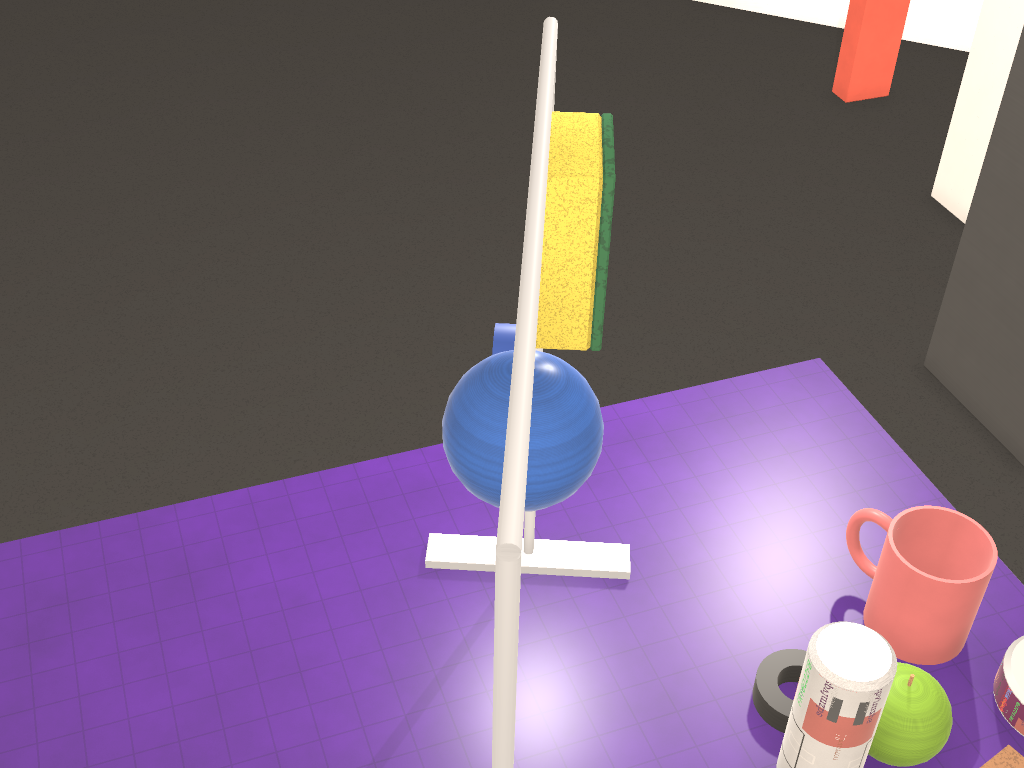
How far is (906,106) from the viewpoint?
3244 millimetres

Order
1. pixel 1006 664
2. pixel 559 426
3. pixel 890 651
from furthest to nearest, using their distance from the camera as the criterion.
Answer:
pixel 1006 664, pixel 890 651, pixel 559 426

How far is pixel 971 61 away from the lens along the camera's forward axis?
2660mm

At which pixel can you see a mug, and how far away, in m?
(918, 598), 0.873 m

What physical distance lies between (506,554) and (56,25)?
356.4 cm

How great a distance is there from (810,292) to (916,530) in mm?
1706

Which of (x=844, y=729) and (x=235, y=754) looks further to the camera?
(x=235, y=754)

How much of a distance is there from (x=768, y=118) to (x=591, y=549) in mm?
2417

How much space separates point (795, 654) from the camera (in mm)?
892

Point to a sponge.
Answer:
[576, 231]

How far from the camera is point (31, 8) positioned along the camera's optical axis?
3616mm

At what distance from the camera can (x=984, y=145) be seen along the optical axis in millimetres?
2676

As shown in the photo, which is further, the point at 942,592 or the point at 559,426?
the point at 942,592

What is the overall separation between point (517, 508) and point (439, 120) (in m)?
2.828

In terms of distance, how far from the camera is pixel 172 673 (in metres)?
0.891

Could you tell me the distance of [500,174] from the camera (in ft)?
9.598

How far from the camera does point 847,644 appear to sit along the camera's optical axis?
75.4 cm

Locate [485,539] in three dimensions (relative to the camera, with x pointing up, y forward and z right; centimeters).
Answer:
(-12.3, 98.3, -2.1)

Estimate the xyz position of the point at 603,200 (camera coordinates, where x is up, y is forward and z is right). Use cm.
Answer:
(9.1, 61.5, 4.5)
